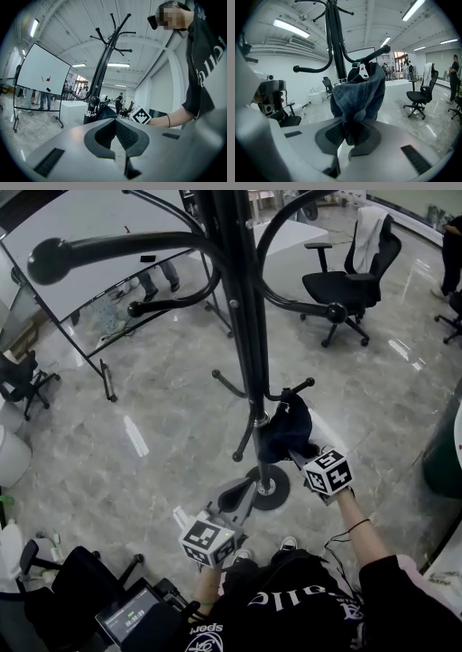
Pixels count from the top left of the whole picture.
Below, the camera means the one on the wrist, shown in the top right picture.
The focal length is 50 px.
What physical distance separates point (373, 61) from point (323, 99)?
9.812ft

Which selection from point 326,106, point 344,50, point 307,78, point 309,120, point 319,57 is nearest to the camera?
point 344,50

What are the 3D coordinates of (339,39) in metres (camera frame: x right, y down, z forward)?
(-0.030, -0.158, 0.133)

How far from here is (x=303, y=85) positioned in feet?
7.291

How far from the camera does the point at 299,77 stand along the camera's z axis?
1.985 metres

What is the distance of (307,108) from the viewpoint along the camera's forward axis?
6.778 ft

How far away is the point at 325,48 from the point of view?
2.715m

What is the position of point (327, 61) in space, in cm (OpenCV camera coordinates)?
(-185.7, -244.4, 425.2)

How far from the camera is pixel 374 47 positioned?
1246 millimetres

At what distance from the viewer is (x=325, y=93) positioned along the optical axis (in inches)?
112.74

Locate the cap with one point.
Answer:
[357,90]

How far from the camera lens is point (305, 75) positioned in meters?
2.353

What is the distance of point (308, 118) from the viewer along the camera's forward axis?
4.512ft

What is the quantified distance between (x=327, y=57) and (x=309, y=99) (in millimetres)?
3642

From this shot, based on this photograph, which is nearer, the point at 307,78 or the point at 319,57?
the point at 307,78

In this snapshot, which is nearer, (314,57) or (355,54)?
(355,54)

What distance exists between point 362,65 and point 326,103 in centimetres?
219.2

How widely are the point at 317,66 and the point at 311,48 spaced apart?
1480 millimetres
